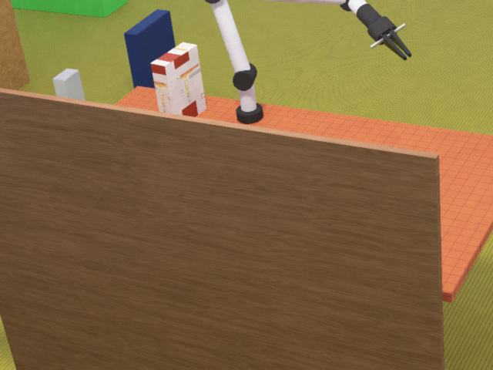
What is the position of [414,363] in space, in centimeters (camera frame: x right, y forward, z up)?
(38.3, 245.4, -40.8)

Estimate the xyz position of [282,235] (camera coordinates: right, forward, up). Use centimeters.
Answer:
(8.2, 244.5, -11.5)

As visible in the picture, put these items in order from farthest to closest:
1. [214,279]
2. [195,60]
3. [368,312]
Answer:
[195,60], [214,279], [368,312]

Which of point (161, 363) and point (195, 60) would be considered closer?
point (161, 363)

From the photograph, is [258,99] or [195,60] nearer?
[195,60]

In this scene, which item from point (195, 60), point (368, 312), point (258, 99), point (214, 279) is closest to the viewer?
point (368, 312)

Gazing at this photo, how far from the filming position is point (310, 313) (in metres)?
2.53

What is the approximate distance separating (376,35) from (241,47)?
395 millimetres

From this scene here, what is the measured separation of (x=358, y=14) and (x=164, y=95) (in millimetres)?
626

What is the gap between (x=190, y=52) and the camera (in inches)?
127.38

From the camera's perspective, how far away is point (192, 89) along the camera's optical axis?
10.770 feet

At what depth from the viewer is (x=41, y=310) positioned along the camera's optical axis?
303.3 cm

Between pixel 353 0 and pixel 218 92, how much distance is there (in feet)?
5.82

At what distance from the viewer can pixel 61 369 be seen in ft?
10.30

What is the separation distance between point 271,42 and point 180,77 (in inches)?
85.19

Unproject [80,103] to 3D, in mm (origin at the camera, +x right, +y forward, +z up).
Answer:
(-393, 2541, 193)

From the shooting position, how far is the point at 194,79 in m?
3.28

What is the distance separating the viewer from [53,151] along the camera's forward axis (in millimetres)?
2668

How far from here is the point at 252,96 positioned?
322.1 cm

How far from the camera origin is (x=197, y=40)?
5.46 metres

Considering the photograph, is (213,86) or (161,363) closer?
(161,363)

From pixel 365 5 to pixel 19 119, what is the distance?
1116 mm

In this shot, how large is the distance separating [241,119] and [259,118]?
54 mm
